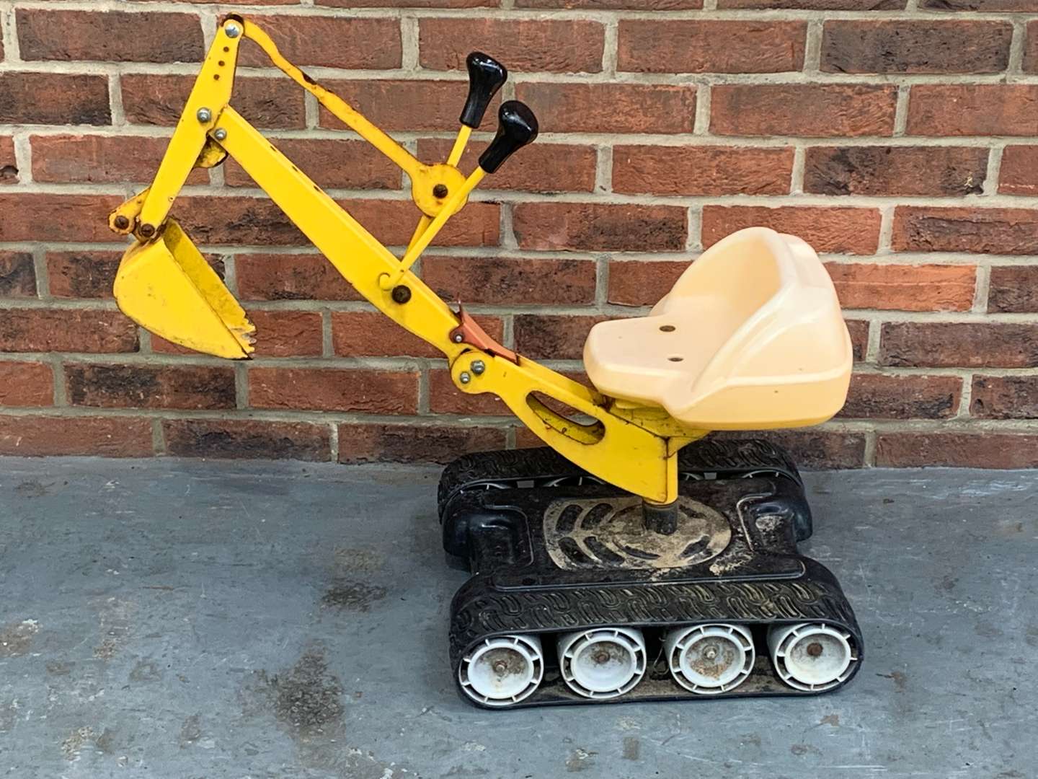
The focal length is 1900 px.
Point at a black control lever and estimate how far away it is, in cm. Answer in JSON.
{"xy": [481, 86], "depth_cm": 194.2}
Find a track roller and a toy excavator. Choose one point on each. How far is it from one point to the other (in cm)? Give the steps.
Track roller: pixel (710, 656), depth ≈ 198.0 cm
Toy excavator: pixel (613, 457), depth ≈ 208.8 cm
Offset across the image ≈ 22.5 cm
Depth offset = 208.8 − 198.0 = 10.8 cm
Straight-line distance = √(offset across the image² + depth offset²) = √(22.5² + 10.8²) = 25.0 cm
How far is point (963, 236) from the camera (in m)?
2.339
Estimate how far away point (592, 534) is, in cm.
211.5
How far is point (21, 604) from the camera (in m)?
2.128
